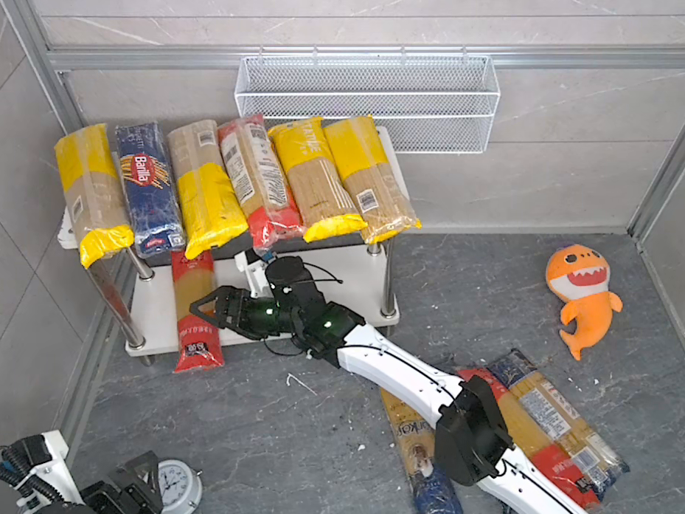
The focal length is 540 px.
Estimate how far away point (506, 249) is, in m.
1.206
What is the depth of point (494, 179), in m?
1.159
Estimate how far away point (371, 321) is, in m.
1.006
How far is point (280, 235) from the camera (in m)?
0.716
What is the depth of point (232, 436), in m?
0.923
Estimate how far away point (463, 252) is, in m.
1.199
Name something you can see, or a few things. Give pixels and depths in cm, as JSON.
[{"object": "blue Barilla spaghetti box", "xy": [155, 216], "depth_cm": 70.9}, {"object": "yellow wholewheat spaghetti bag", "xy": [318, 185], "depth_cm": 76.2}, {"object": "tan yellow pasta bag", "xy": [211, 211], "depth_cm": 72.9}, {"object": "yellow spaghetti bag with barcode", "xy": [380, 202], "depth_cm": 73.9}]
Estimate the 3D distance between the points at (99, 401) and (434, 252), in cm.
73.2
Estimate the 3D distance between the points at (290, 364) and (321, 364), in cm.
5.8
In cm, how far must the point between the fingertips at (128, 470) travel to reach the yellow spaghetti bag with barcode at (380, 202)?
45.9
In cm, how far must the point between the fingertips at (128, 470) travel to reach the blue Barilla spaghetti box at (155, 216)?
31.6
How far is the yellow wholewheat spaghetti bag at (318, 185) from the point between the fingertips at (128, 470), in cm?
43.5
